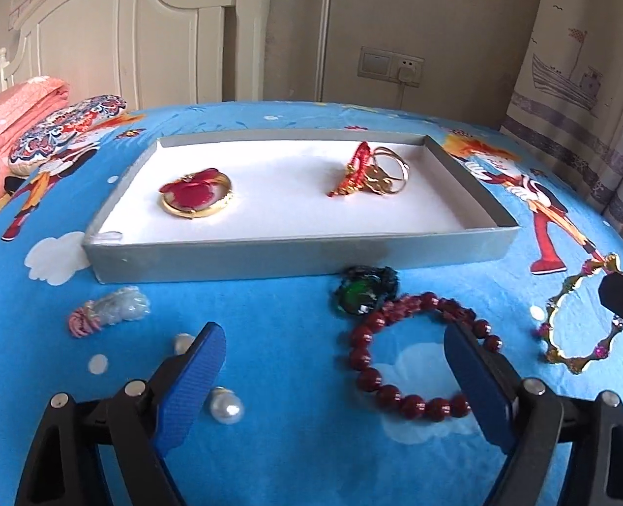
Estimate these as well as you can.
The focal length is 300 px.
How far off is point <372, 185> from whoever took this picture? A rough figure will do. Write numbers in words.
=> Twenty-five centimetres
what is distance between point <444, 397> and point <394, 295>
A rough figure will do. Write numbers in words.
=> Six centimetres
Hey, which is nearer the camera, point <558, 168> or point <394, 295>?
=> Point <394, 295>
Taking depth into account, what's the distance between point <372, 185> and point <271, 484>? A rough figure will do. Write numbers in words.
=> Twenty-three centimetres
